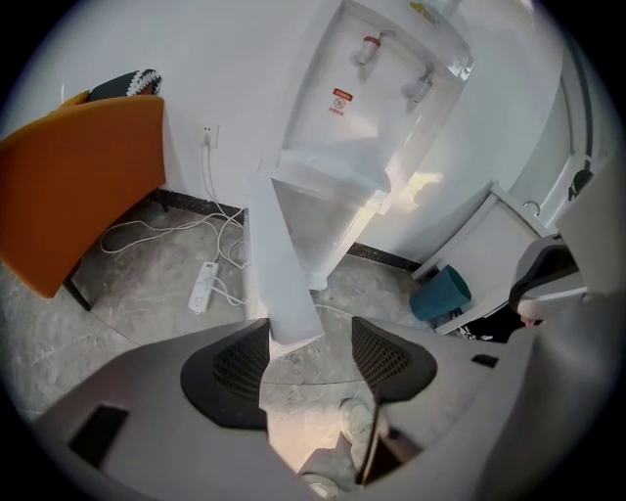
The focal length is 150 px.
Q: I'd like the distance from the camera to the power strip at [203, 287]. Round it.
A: 42 cm
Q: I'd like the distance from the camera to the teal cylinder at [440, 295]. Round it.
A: 59 cm
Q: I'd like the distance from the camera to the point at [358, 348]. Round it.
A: 8 cm
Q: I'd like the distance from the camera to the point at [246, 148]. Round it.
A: 45 cm
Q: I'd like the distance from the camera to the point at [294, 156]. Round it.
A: 24 cm
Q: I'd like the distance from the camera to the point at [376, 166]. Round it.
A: 28 cm
